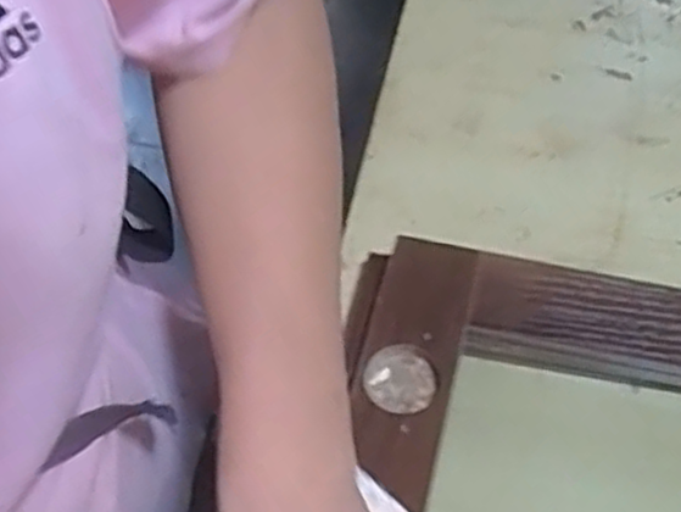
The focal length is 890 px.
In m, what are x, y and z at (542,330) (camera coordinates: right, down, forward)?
(0.099, 0.036, 0.424)

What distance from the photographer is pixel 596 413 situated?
1.409 ft

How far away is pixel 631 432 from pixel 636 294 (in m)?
0.068

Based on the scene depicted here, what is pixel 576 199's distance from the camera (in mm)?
502

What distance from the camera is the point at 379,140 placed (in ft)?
1.749

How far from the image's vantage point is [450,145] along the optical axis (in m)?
0.533

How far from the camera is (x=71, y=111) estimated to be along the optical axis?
0.278 m

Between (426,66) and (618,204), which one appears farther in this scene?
(426,66)

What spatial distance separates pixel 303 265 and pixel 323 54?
0.098m

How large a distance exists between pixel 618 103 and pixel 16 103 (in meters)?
0.396

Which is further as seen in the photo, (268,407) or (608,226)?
(608,226)

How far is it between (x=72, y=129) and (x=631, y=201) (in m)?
0.331

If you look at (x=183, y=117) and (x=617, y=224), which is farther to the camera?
(x=617, y=224)

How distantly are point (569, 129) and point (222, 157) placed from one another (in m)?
0.255

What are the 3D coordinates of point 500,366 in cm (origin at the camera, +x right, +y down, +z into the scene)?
(8.1, 5.6, 44.3)

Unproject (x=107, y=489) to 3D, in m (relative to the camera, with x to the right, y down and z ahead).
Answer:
(-0.093, 0.094, 0.367)

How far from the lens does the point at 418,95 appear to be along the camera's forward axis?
55.1 centimetres

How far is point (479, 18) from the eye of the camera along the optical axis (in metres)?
0.585

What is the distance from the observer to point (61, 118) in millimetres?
273

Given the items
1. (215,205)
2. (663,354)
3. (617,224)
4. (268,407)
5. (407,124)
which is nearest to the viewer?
(268,407)

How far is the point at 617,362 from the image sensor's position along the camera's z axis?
0.424 m

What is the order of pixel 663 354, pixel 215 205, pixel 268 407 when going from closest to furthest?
pixel 268 407, pixel 215 205, pixel 663 354

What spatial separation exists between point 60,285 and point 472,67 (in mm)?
350
